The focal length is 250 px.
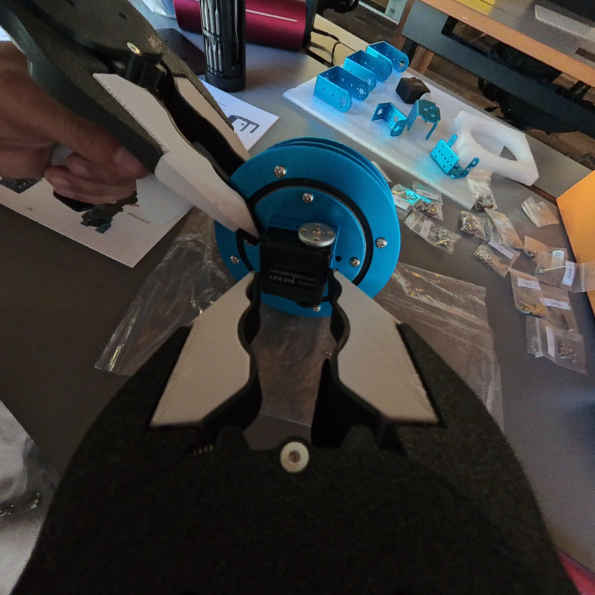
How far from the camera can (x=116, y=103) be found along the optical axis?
11.2 centimetres

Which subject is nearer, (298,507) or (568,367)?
(298,507)

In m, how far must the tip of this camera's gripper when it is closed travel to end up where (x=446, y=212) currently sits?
0.27

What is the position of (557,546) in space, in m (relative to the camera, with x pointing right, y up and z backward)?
(0.177, -0.170, -0.170)

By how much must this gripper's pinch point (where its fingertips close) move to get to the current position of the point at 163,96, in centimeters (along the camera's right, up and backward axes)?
(-8.4, 11.2, -0.5)

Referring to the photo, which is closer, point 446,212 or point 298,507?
point 298,507

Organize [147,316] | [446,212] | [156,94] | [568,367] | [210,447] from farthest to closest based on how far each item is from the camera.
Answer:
[446,212] → [568,367] → [147,316] → [156,94] → [210,447]

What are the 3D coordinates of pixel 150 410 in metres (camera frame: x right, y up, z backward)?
(-0.038, -0.029, -0.064)

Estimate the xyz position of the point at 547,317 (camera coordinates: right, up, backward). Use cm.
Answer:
(26.2, -2.1, -26.1)

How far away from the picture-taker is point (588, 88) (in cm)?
82.3

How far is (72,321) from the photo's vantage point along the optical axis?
0.18 meters

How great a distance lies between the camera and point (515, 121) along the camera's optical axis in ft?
4.95

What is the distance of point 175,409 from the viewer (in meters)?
0.07

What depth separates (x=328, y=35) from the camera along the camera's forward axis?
1.578 ft

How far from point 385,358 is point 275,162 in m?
0.12

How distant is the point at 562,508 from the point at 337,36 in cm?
77.2

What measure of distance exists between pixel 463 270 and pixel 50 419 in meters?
0.37

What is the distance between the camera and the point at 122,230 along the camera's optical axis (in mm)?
223

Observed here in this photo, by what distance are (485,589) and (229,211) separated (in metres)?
0.16

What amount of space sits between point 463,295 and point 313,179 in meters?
0.21

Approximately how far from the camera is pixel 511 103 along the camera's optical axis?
1.43 metres

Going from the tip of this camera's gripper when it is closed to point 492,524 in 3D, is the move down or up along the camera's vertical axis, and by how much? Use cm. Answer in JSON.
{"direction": "down", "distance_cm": 5.4}

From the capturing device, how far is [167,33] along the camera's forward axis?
0.39 m

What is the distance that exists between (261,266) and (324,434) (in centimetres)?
12.4

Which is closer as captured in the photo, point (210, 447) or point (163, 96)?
point (210, 447)

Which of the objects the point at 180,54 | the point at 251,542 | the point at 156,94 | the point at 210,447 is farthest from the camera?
the point at 180,54

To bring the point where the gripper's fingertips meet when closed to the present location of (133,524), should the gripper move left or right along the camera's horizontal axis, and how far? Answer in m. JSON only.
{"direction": "left", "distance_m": 0.027}
